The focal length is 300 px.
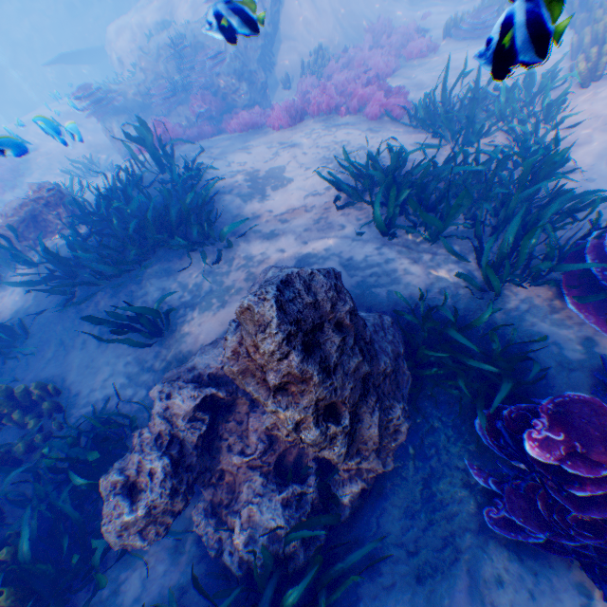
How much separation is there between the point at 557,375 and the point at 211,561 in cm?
474

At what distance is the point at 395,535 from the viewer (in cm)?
344

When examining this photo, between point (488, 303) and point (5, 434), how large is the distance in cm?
772

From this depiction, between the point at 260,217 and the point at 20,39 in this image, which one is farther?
the point at 20,39

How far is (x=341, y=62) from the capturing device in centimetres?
1239

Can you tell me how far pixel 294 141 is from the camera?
8.33 metres

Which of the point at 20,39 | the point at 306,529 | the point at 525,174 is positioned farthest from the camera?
the point at 20,39

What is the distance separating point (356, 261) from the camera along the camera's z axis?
514cm

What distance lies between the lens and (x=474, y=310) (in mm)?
4367

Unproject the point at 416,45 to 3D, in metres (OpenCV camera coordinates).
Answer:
(4.23, -9.64, 11.32)

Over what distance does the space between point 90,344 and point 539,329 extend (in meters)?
7.33

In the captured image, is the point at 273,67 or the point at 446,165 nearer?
the point at 446,165

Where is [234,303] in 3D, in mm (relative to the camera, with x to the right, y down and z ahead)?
(-1212, 8, 5348)

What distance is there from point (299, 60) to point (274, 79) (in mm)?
1303

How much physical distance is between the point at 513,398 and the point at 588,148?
5.66m

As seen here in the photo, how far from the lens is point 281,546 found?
3279 millimetres

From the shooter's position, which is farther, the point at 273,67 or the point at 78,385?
the point at 273,67

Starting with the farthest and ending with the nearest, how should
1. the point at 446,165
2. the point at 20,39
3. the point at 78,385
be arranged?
the point at 20,39 > the point at 446,165 > the point at 78,385

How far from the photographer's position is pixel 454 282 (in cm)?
469

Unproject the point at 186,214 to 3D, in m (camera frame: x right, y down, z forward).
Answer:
(-2.26, -1.71, 5.86)

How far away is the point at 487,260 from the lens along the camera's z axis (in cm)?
417

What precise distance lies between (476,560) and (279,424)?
8.33ft

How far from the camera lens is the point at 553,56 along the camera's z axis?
8.02 meters
